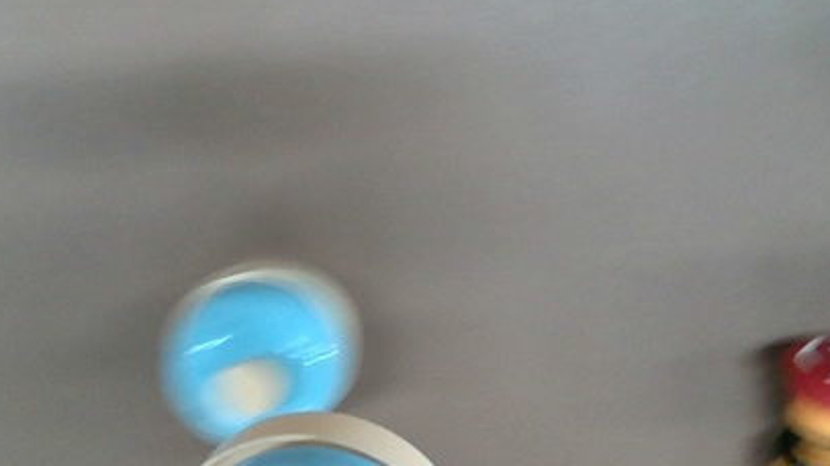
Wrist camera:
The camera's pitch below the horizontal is 74°.
